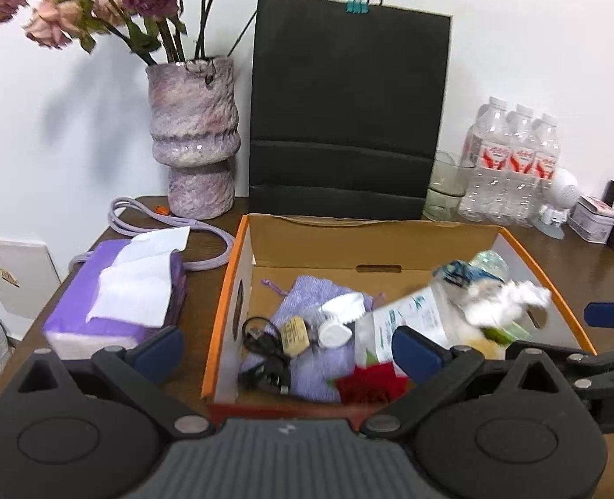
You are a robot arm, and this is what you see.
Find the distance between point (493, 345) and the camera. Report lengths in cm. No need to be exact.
23 cm
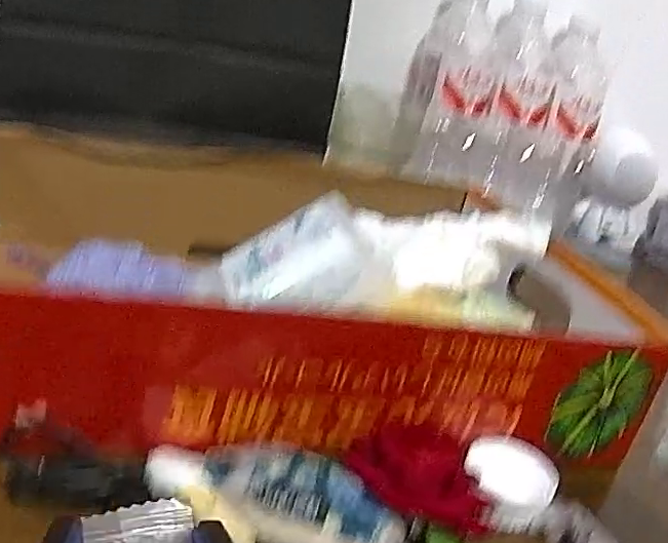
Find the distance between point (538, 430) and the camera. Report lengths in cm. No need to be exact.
34 cm
